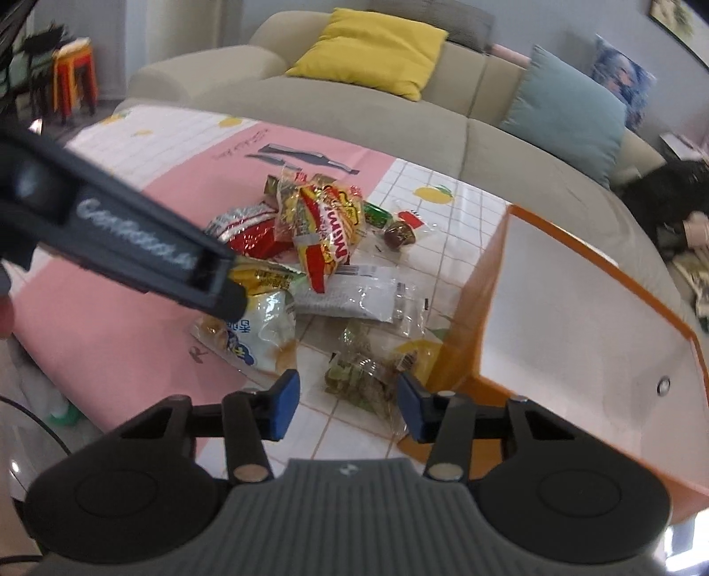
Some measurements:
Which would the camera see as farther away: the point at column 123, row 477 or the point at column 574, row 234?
The point at column 574, row 234
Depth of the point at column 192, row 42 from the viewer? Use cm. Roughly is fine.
190 centimeters
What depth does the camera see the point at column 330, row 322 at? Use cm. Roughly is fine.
29 centimeters
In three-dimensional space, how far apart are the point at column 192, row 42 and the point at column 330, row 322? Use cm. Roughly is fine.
298 centimeters
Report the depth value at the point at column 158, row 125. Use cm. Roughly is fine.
55 centimeters
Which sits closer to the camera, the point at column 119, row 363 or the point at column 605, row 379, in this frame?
The point at column 119, row 363
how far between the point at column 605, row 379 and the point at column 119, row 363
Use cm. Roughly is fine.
50 centimeters
